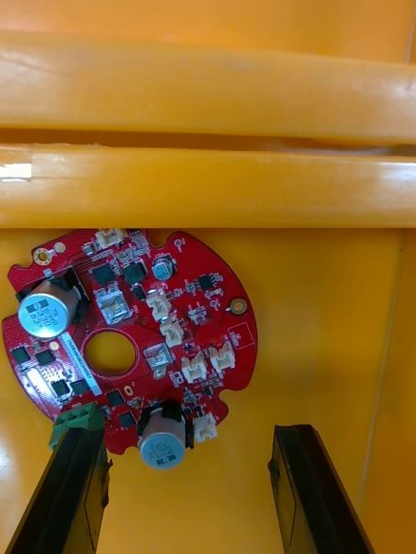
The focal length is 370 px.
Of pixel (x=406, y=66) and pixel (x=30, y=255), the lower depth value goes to pixel (x=406, y=66).
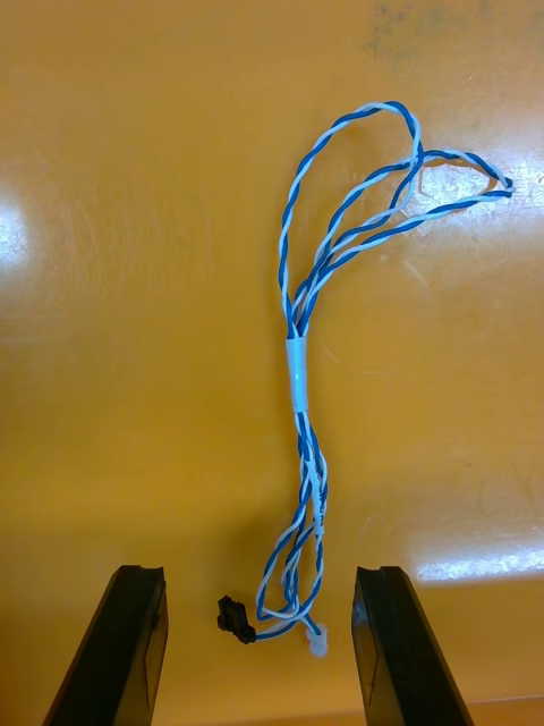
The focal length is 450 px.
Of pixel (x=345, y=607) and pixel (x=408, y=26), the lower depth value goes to pixel (x=408, y=26).
